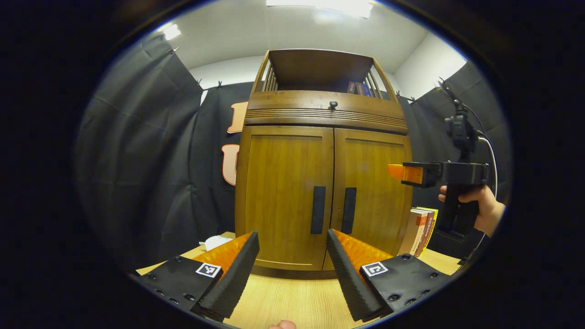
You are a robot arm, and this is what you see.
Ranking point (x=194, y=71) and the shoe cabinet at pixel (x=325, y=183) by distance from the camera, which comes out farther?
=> point (x=194, y=71)
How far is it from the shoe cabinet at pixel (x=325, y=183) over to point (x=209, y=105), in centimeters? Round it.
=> about 114cm
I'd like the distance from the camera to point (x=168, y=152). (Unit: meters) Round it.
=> about 0.68m
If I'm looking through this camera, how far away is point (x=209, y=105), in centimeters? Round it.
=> about 97cm
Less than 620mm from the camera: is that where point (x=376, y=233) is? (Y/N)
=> Y
